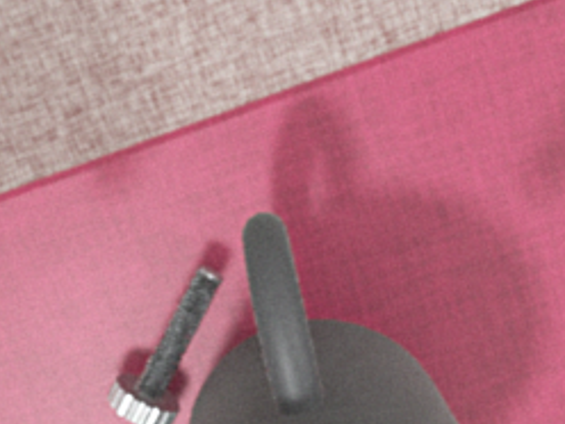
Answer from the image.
In this picture, how far from the camera is the bolt seen at (149,388)? Answer in meters.
=> 0.222
In this picture, how far from the camera is the surface at (397,137)? Answer in meters.
=> 0.228
In this picture, how far from the camera is the surface at (167,322)? Answer in meters.
=> 0.233
In this picture, how far from the camera is the surface at (124,272)? Answer in meters.
=> 0.231
In this picture, how far from the camera is the surface at (459,270)? Answer in meters.
=> 0.234
In this picture, how far from the camera is the surface at (124,318)? Answer in meters.
=> 0.233
